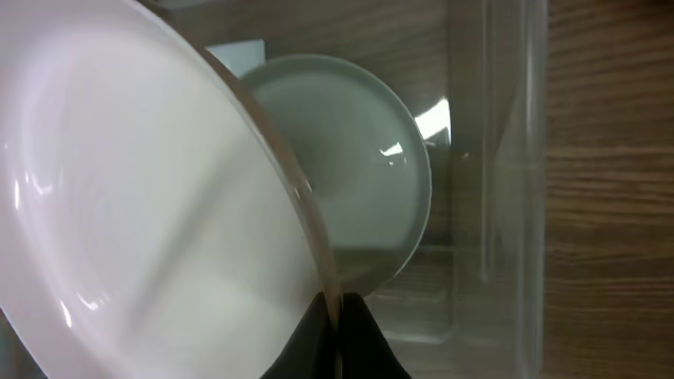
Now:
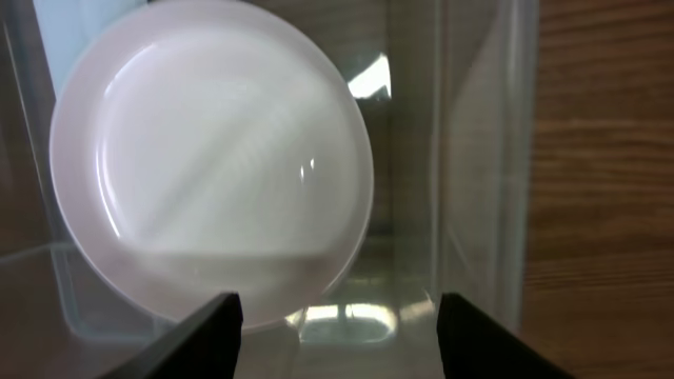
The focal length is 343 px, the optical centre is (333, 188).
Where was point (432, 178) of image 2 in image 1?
[486, 195]
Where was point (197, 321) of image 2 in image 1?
on the gripper
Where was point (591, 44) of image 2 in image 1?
[632, 81]
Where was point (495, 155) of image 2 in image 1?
[544, 176]
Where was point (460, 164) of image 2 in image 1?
[512, 184]
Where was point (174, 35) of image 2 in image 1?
[284, 81]
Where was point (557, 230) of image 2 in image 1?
[609, 246]
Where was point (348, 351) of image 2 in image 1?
[408, 349]
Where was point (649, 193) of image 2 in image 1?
out of view
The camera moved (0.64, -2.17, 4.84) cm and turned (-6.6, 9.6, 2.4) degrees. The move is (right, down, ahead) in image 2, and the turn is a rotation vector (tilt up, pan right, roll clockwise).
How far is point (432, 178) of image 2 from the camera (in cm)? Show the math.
Match in image 1: (486, 195)
Lens distortion: small
Corrected for the turn = (486, 195) rotated by (6.6, -9.6, -2.4) degrees = (421, 151)
Parallax in y = 151 - 178 = -27 px
Pixels from centre = 151 - 188 = -37 px
Depth = (focal length × move down - pixels from centre × move ahead) / parallax = (343 × (-2.17) - (-37) × 4.84) / (-27) = (-744.31 - (-179.08)) / (-27) = -565.23 / (-27) = 20.9 cm
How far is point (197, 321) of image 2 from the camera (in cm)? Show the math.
Match in image 1: it moves with the camera, so can't triangulate
Depth ≈ 7.4 cm
